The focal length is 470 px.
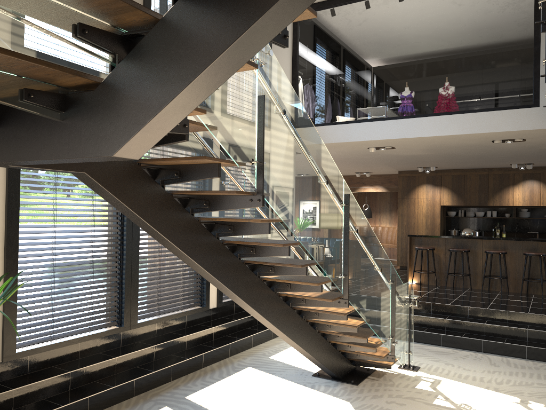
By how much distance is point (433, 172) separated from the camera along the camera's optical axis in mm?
12680

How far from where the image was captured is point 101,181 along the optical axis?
8.58ft

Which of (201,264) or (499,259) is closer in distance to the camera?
(201,264)

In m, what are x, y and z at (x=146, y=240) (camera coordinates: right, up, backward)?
(-1.64, -0.37, -6.11)

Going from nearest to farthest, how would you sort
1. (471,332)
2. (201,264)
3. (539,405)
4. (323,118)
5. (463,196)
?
(201,264)
(539,405)
(471,332)
(463,196)
(323,118)

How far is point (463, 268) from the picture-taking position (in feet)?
30.0

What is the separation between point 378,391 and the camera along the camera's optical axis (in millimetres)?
5259

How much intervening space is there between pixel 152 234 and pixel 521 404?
14.1 feet

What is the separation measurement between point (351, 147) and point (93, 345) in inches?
227

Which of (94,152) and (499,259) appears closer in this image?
(94,152)

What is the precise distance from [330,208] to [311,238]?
1.44ft

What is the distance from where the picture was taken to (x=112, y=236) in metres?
5.39

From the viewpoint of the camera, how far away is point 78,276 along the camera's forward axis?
524 cm

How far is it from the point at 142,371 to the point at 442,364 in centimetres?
383

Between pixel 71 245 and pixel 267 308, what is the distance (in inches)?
95.9

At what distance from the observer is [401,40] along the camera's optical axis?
1193 inches

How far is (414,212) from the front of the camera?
12.9 meters

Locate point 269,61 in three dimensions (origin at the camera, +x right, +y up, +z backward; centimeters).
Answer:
(-3, 100, -314)

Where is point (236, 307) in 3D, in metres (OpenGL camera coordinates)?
(-0.58, -1.52, -7.48)

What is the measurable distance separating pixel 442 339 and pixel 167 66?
6779 millimetres

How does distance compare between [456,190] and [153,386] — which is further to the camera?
[456,190]

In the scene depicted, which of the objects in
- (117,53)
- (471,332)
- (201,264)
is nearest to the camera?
(117,53)

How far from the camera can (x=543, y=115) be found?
6.76 meters
